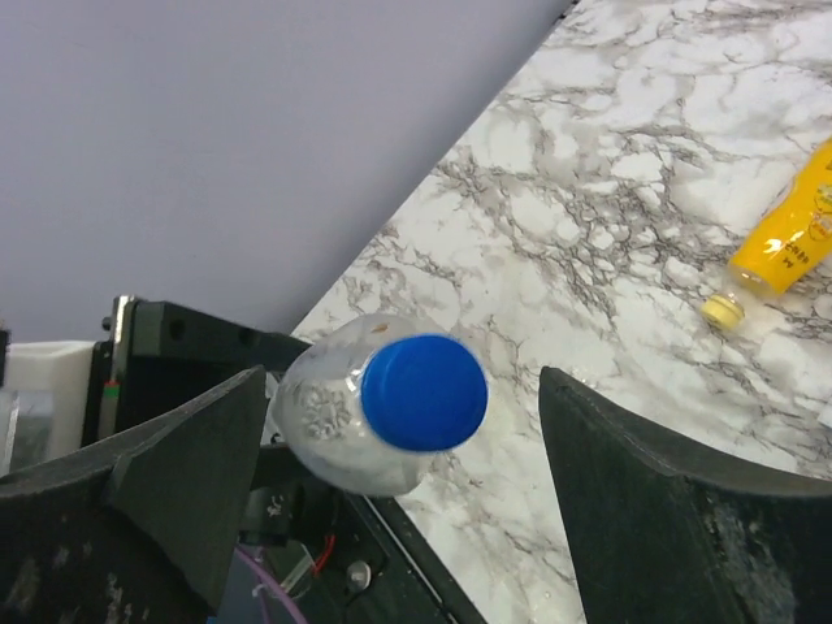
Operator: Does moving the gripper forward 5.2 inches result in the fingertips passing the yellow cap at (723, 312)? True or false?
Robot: false
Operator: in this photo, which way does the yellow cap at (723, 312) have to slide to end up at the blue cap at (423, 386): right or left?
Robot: left
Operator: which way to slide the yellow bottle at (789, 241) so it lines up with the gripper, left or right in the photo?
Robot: left
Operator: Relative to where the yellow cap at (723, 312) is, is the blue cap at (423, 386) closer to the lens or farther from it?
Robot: closer
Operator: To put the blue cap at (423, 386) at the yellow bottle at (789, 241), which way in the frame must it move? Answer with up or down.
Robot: up
